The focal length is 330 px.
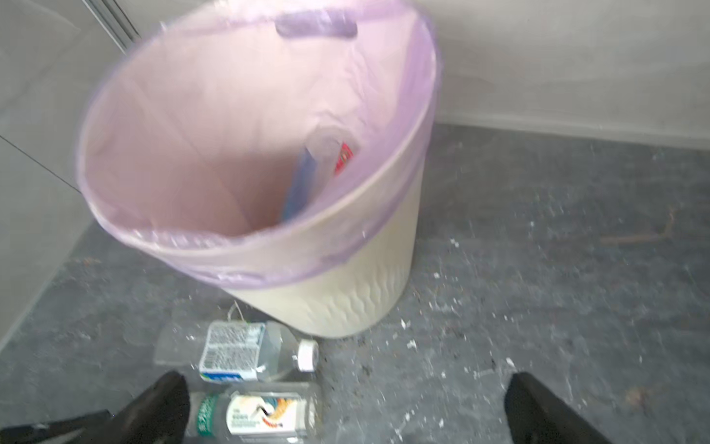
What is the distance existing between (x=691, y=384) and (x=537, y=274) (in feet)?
0.541

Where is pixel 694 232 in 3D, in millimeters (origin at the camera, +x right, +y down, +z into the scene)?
(430, 10, 426)

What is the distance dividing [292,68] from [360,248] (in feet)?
0.775

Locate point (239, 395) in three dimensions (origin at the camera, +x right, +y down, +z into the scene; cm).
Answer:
(-12.6, 17.6, 36.9)

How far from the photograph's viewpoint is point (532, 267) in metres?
0.437

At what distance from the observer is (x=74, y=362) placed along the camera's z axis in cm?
47.9

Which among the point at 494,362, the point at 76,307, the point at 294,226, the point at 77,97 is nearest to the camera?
the point at 294,226

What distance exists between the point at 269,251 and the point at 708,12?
0.543 m

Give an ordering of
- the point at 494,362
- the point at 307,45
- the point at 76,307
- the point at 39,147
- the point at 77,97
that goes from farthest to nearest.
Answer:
the point at 77,97 > the point at 39,147 > the point at 76,307 > the point at 494,362 > the point at 307,45

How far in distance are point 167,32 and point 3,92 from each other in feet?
1.477

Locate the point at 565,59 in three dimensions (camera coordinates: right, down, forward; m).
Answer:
(0.296, -0.215, 0.453)

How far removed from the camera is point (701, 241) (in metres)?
0.419

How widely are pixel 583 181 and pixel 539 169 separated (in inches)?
2.30

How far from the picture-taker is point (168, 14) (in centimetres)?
58.4

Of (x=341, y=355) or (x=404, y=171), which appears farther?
(x=341, y=355)

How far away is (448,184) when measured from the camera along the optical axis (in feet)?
1.684

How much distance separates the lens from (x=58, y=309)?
525 millimetres

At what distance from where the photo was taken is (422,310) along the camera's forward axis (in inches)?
17.11

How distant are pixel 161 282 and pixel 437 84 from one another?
505mm

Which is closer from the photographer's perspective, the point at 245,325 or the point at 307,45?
the point at 307,45

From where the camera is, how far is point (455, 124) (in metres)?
0.566

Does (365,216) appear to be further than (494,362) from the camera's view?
No

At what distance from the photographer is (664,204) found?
17.58 inches
